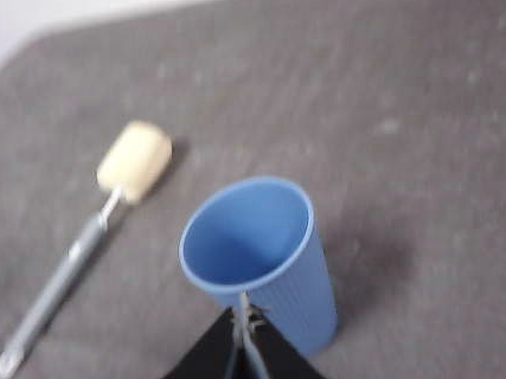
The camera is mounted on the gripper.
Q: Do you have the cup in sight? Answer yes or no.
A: yes
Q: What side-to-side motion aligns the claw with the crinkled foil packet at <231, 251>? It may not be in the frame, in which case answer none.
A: none
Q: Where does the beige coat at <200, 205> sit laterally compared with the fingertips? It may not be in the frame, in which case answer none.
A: none
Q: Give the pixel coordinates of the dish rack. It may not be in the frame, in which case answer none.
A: none
